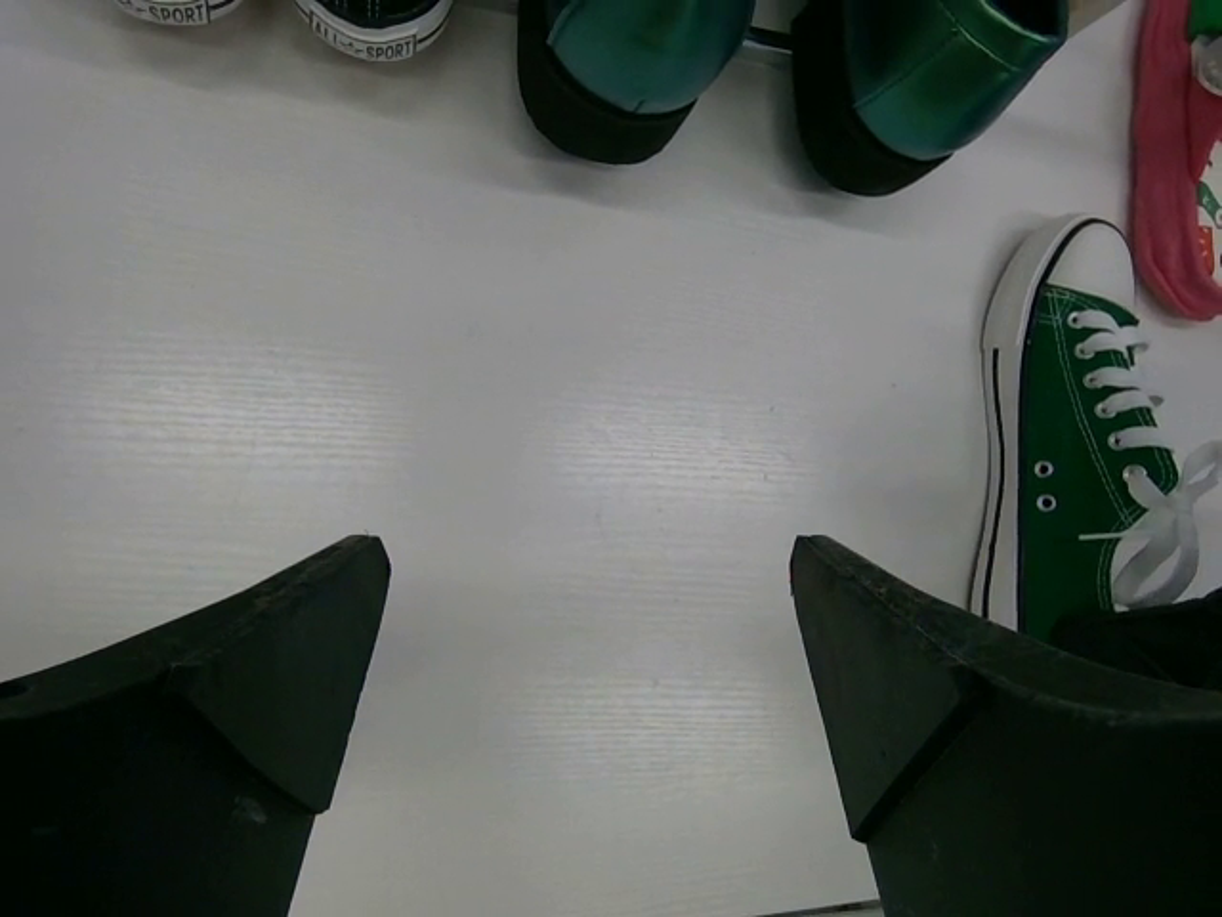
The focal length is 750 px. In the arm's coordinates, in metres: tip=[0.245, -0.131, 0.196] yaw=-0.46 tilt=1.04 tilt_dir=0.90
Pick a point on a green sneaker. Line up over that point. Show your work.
Green sneaker: pixel (1083, 476)
Where the gripper would land: (465, 553)
Error right in the image ~ 0.294 m
Error up in the image ~ 0.034 m
Image right, in the arm's axes = (cos(yaw), sin(yaw)) = (cos(-0.46), sin(-0.46)) = (0.896, -0.444)
Image up, in the arm's axes = (-sin(yaw), cos(yaw)) = (0.444, 0.896)
Move = error right * image right + error up * image up = 0.294 * (0.896, -0.444) + 0.034 * (0.444, 0.896) = (0.279, -0.100) m
Target = tip + move = (0.245, -0.131) + (0.279, -0.100) = (0.524, -0.231) m
Distance to move = sqrt(0.279**2 + (-0.100)**2) = 0.296 m
Already lined up (within 0.02 m)? 0.296 >= 0.02, so no
